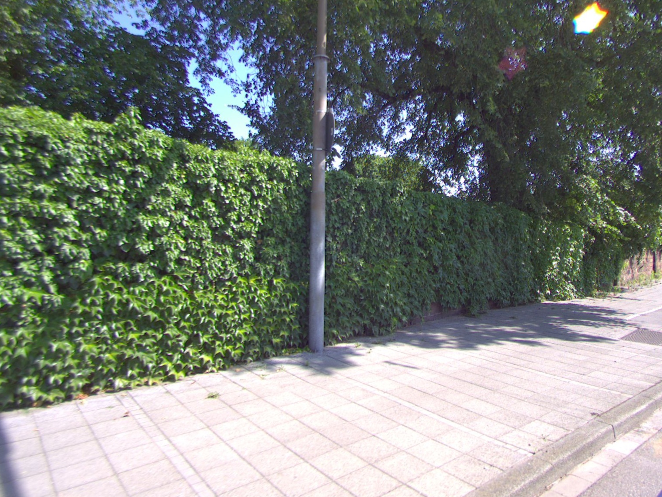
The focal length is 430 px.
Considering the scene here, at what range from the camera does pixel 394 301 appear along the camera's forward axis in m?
6.93

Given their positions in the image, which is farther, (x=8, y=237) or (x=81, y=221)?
(x=81, y=221)

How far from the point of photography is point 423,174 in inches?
815

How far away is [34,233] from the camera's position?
380 centimetres

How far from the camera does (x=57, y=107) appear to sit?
3.87m

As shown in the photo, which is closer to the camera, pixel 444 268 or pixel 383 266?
pixel 383 266

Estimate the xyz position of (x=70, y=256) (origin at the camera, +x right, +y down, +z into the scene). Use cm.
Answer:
(-230, 7, 398)

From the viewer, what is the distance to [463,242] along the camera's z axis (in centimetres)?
812

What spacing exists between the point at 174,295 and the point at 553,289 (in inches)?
370

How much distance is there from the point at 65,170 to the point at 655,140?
9829mm

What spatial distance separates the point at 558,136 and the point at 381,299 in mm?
18622

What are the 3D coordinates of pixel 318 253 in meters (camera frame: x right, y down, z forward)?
(-0.16, 0.07, 6.07)

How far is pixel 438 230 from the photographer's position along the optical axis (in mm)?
7696

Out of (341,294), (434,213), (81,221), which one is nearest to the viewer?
(81,221)

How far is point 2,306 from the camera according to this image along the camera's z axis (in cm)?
371

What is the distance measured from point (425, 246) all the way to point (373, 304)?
157cm

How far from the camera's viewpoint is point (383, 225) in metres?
6.86

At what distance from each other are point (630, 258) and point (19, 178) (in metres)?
20.3

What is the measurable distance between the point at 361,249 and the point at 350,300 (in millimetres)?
837

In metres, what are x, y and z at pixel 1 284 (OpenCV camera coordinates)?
(-2.70, 0.28, 3.72)

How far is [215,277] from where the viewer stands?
508 centimetres

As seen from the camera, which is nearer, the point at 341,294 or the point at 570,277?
the point at 341,294

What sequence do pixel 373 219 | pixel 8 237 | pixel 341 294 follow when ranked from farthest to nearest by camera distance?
1. pixel 373 219
2. pixel 341 294
3. pixel 8 237
